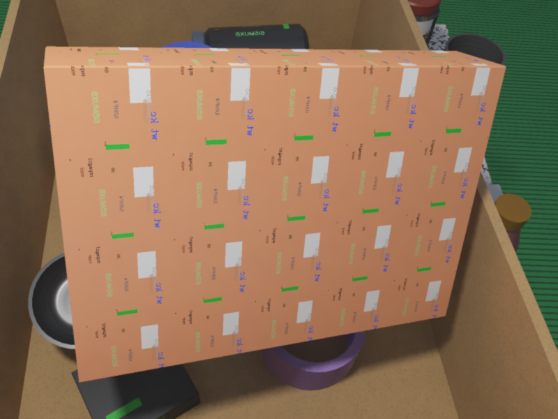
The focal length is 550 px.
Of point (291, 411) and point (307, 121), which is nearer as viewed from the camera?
point (307, 121)

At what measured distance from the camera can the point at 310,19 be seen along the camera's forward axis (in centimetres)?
73.5

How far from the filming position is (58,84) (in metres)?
0.265

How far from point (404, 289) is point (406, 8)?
0.318 meters

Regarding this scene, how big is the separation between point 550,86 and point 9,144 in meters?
1.744

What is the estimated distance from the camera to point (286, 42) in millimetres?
607

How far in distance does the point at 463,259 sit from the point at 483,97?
0.533 ft

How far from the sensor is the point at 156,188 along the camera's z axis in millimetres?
306

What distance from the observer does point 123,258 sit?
0.317 meters

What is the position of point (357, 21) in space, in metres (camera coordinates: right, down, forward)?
(0.105, -0.253, 0.741)

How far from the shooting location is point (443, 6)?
2.004m

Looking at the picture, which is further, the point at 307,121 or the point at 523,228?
the point at 523,228

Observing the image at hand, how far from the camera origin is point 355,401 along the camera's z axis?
0.498 metres

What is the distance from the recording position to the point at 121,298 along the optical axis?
328 millimetres

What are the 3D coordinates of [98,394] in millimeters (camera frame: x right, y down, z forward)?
(-150, 154, 460)

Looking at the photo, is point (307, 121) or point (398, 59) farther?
point (398, 59)

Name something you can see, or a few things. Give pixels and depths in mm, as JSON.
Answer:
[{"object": "box", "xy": [259, 193], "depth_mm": 329}]

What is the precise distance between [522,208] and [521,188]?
1153 mm
